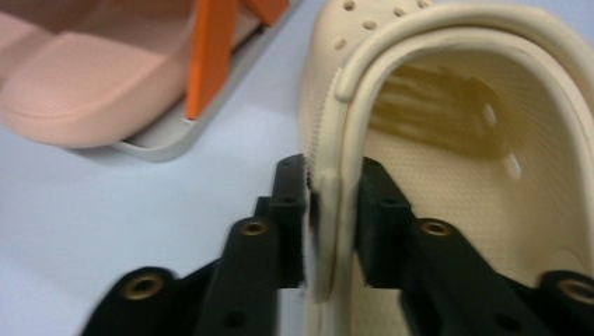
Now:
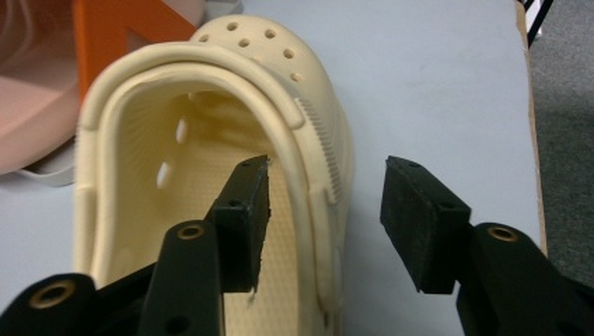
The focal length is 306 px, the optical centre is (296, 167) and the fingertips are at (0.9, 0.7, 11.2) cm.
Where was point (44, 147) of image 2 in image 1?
[147, 117]
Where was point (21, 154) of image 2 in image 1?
[126, 124]
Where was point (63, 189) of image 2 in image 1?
[163, 166]
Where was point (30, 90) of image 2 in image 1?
[127, 51]
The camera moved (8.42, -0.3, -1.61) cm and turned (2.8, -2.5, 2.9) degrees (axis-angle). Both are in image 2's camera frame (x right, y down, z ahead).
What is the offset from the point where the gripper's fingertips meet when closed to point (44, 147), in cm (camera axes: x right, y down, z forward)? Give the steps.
Match in image 1: (147, 117)
Lens distortion: small
Corrected for the turn = (147, 117) rotated by (-2.8, 2.5, -2.9) degrees = (162, 140)
Shift in x = 162 - 44 = 118 px
Pixels from centre = 162 - 296 = -134 px
Depth = (focal length * move right - pixels from centre * move ahead) / shift = (306 * 8.42 - (-134) * (-1.61)) / 118 = (2576.52 - 215.74) / 118 = 2360.78 / 118 = 20.0 cm
Right of the camera ~ -16.7 cm
Down from the camera ~ -1.3 cm
Offset = (right, down, depth) - fingertips = (-16.7, -1.3, 20.0) - (0.9, 0.7, 11.2) = (-17.6, -2.0, 8.8) cm
Is that point where the fingertips would close? no
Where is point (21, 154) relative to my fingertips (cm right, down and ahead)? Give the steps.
Match in image 1: (126, 124)
Lens distortion: small
Corrected for the turn = (126, 124) rotated by (-2.8, 2.5, -2.9) degrees = (142, 148)
Shift in x = 142 - 21 = 121 px
Pixels from centre = 142 - 296 = -154 px
Depth = (focal length * move right - pixels from centre * move ahead) / shift = (306 * 8.42 - (-154) * (-1.61)) / 121 = (2576.52 - 247.94) / 121 = 2328.58 / 121 = 19.2 cm
Right of the camera ~ -17.4 cm
Down from the camera ~ -0.8 cm
Offset = (right, down, depth) - fingertips = (-17.4, -0.8, 19.2) - (0.9, 0.7, 11.2) = (-18.3, -1.5, 8.0) cm
Is that point where the fingertips would close? no
